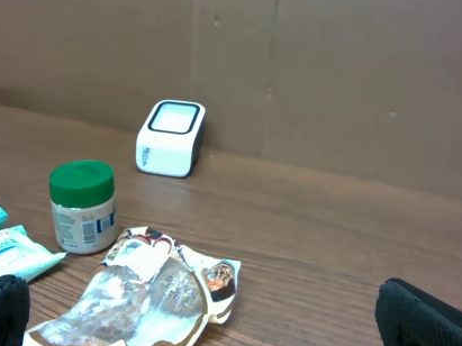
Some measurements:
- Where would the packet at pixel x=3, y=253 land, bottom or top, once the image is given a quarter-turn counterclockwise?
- bottom
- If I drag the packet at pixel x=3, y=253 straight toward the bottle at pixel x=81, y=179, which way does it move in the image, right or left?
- right
